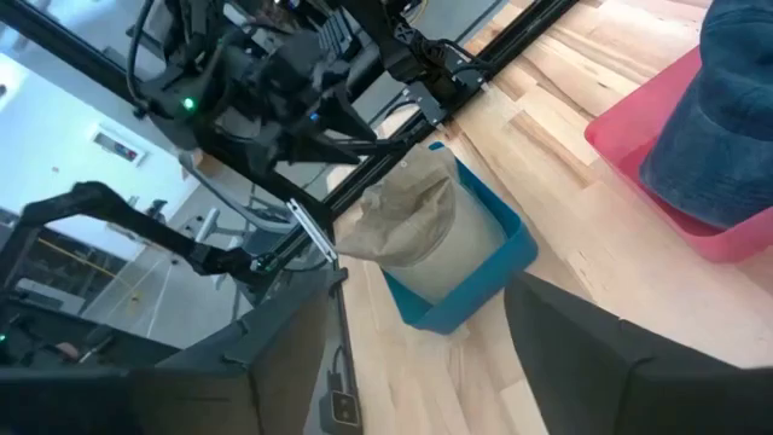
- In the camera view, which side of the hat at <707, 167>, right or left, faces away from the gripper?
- Right
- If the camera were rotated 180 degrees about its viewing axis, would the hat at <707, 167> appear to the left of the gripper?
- Yes
